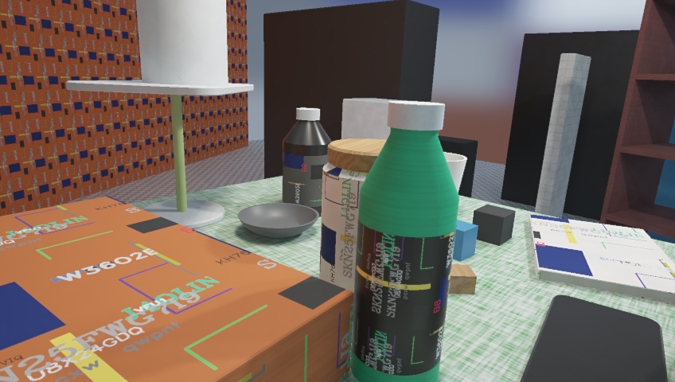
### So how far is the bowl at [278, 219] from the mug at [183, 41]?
22.4 centimetres.

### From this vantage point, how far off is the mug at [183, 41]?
42.5 centimetres.

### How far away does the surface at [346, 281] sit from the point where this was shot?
32.9 centimetres.

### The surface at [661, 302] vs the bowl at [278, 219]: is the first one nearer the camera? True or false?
True.

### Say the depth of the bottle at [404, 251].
22.4 centimetres.

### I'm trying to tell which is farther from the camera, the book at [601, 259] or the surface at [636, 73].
The surface at [636, 73].

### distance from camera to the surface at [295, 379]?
22.1 centimetres.

